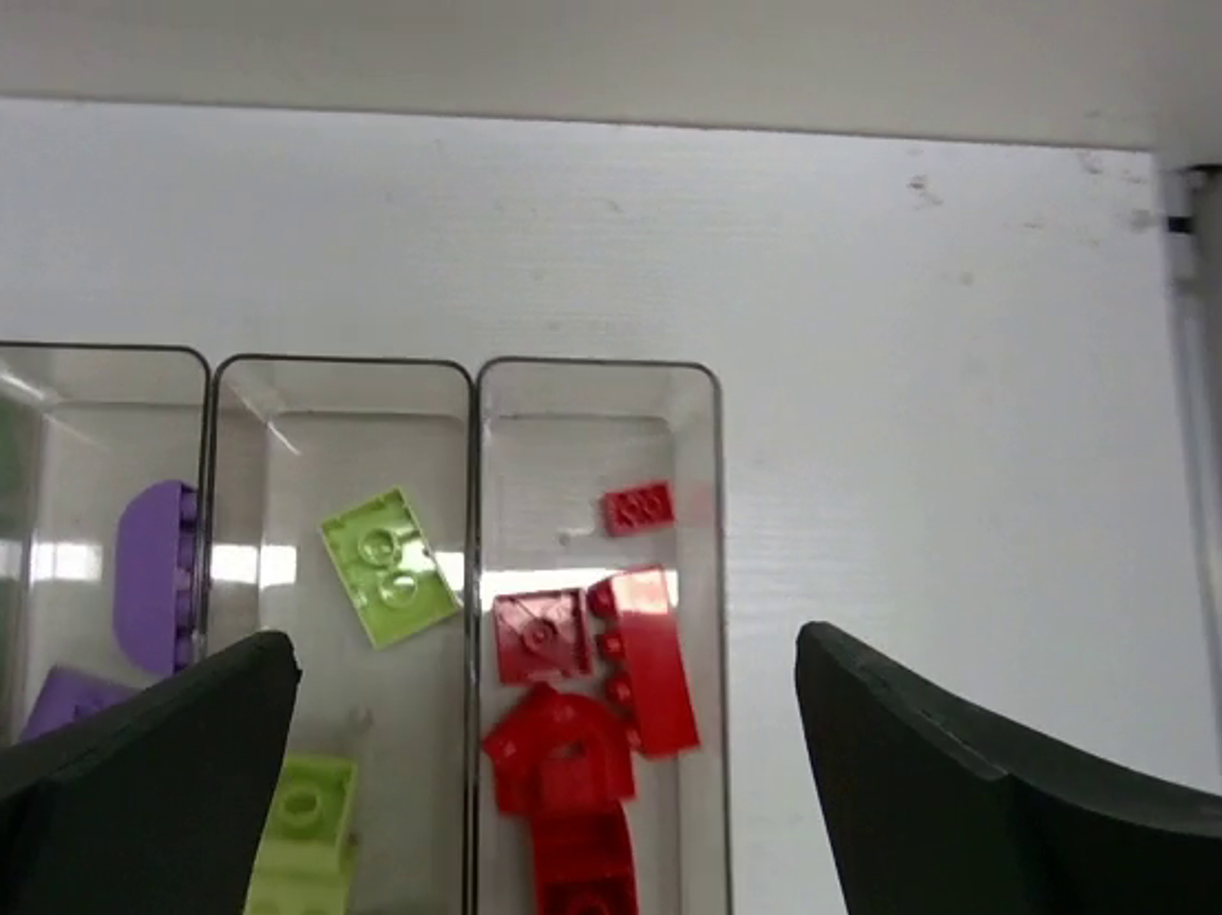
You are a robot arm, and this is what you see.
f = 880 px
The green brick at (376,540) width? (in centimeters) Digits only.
3.1

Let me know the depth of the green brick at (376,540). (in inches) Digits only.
11.9

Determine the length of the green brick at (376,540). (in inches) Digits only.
1.9

